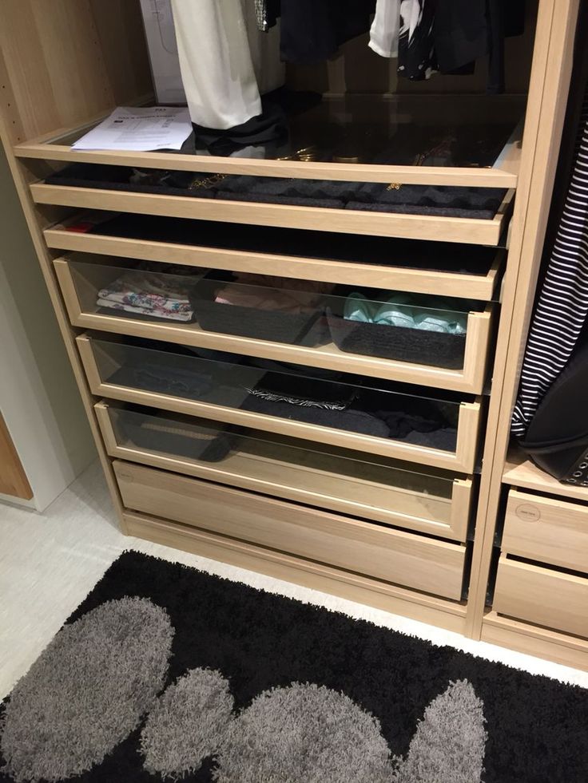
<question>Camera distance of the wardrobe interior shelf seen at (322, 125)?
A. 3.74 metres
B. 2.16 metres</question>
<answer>B. 2.16 metres</answer>
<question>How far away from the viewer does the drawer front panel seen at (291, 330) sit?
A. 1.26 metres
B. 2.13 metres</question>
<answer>B. 2.13 metres</answer>
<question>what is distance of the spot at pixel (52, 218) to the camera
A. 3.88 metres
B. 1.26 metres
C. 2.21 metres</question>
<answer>C. 2.21 metres</answer>
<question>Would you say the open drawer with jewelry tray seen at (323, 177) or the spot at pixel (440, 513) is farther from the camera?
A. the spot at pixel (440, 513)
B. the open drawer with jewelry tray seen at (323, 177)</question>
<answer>A. the spot at pixel (440, 513)</answer>
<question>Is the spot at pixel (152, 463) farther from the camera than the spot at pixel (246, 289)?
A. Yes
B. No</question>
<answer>A. Yes</answer>
